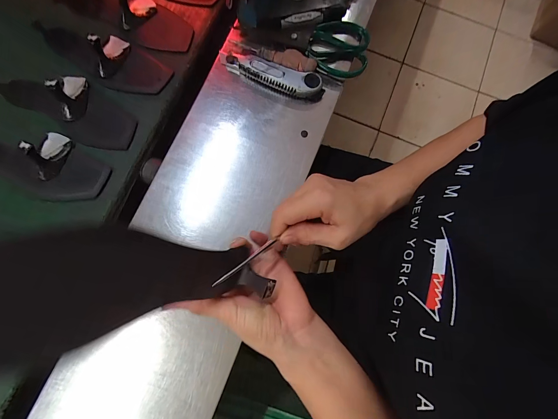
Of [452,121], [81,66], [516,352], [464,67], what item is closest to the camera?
[516,352]

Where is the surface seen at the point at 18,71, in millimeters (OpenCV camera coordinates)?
(-403, -214, 434)

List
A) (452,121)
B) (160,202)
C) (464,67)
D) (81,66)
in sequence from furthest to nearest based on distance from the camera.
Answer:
(464,67) > (452,121) > (81,66) > (160,202)

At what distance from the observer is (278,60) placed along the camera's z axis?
1.401ft

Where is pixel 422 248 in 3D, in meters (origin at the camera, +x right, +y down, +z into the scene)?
(0.121, 0.033, 0.236)

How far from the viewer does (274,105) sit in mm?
432

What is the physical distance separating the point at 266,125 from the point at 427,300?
1.040 feet

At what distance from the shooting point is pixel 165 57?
1.488 feet

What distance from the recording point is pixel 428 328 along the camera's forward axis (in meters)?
0.20

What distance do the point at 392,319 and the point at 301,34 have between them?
429 mm

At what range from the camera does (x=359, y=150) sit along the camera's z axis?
1439 mm

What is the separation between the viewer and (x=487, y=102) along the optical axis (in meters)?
1.34

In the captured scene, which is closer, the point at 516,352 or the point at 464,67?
the point at 516,352

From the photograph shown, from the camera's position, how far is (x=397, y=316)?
226mm

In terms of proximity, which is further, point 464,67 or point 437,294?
point 464,67

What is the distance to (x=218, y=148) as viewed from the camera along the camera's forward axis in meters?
0.41

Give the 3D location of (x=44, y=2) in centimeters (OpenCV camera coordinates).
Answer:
(-39.2, -34.5, 46.8)

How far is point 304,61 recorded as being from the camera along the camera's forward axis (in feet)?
1.41

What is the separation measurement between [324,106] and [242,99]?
128 millimetres

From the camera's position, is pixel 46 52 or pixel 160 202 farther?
pixel 46 52

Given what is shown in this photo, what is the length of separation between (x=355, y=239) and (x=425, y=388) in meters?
0.13

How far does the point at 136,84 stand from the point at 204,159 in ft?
0.60

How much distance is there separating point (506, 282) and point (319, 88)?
33.6 cm
